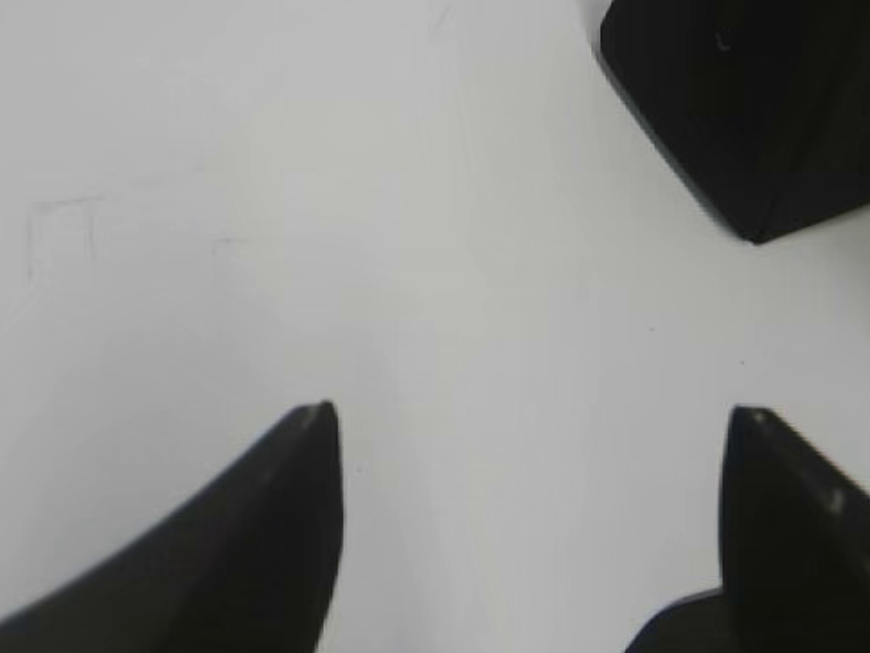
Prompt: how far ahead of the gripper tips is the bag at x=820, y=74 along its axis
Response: 24.9 cm from the fingertips.

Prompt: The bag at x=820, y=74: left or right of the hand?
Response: Right, as far as I can tell.

